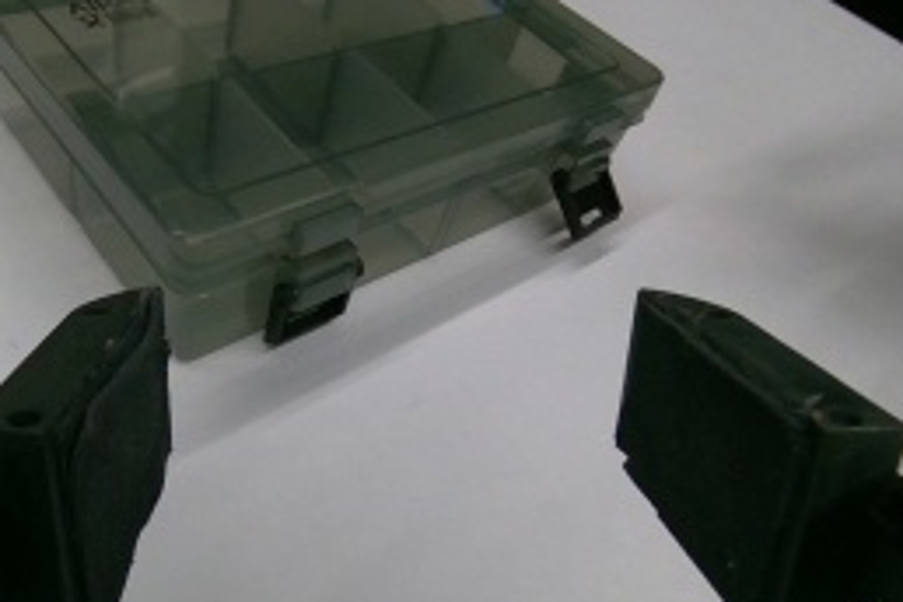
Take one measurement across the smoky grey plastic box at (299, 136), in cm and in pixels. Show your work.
True span ≈ 20.5 cm
Edge pixels: (43, 169), (651, 92)
Span in the image = √((651 - 43)² + (169 - 92)²) = 613 px
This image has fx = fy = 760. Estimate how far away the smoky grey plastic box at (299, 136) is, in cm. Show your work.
Distance from the camera = focal length × true span / span in the image = 760 × 20.5 / 613 = 25.4 cm
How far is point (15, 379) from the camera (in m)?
0.08
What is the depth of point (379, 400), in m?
0.22
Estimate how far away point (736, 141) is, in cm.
35.6
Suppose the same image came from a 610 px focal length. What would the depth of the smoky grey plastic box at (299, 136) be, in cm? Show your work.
Distance from the camera = focal length × true span / span in the image = 610 × 20.5 / 613 = 20.4 cm
